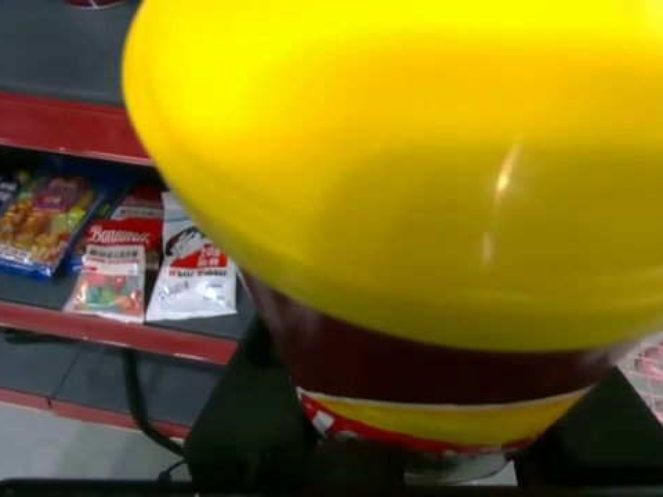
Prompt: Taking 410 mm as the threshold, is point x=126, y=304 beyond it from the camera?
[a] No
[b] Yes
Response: b

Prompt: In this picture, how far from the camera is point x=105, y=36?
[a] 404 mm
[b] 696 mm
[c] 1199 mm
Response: a

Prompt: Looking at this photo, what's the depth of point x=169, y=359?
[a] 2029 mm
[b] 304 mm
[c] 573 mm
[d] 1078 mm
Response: d

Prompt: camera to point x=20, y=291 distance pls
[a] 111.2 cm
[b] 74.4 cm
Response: b

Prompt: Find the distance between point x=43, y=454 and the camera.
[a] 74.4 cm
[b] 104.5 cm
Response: b

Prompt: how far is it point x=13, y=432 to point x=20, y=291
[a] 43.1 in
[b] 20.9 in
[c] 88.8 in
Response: b

